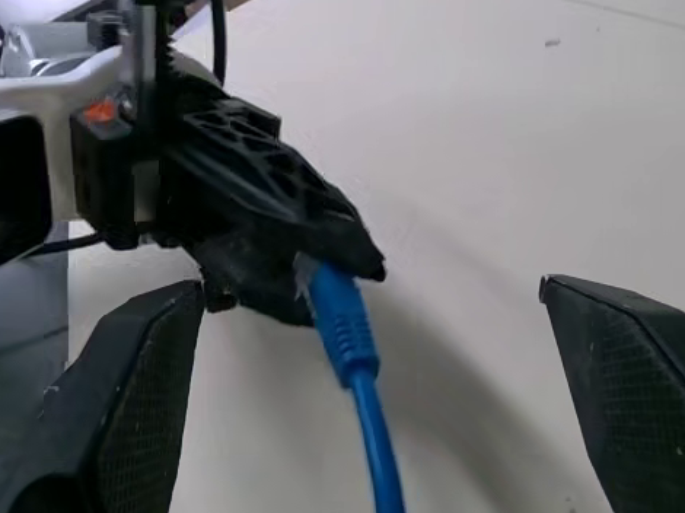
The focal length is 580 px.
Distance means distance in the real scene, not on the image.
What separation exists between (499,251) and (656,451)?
7.12 inches

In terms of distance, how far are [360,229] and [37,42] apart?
0.483 feet

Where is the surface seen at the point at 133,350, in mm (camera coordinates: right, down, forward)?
(-26, 12, 70)

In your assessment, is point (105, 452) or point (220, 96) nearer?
point (105, 452)

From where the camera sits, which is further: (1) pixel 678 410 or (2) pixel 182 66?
(2) pixel 182 66

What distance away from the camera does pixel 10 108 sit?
15.5 cm

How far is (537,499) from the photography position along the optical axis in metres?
0.176

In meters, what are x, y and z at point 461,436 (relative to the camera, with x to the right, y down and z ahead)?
(0.040, 0.061, 0.198)

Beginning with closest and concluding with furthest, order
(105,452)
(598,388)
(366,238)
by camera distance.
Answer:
(105,452), (598,388), (366,238)

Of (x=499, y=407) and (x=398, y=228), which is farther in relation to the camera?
(x=398, y=228)

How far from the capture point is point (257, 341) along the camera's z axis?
0.263 metres

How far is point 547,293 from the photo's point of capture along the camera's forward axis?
106 mm

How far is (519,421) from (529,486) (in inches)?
0.87

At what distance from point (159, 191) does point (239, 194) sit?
39 mm

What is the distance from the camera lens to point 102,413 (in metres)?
0.060

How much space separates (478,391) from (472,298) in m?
0.042

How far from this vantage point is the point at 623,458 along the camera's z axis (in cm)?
7.9

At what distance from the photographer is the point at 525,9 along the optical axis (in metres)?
0.387

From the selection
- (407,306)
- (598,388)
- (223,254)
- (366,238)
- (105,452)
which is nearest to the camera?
(105,452)

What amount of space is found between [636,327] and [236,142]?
0.345ft

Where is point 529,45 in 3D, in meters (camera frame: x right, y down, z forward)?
(0.114, -0.129, 0.353)

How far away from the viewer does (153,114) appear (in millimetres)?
149

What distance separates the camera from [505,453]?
0.189m
